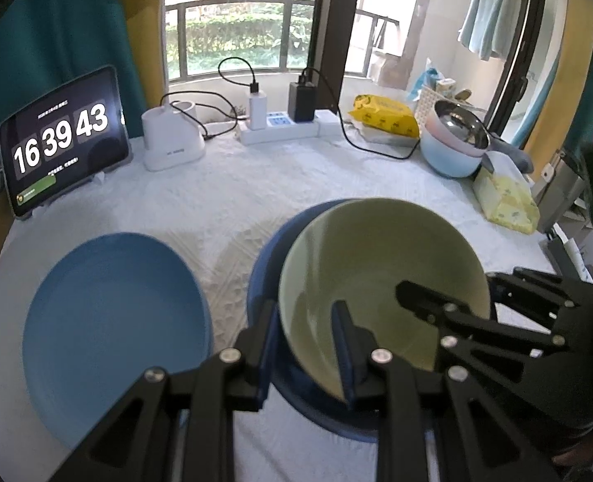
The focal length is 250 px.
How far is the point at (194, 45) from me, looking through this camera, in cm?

131.9cm.

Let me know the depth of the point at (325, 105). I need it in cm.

55.0cm.

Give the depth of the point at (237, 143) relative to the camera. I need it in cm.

39.7cm.

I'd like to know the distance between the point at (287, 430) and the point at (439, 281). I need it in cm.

15.4cm.

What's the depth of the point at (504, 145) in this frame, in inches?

15.4in.

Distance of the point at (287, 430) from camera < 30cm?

Yep.

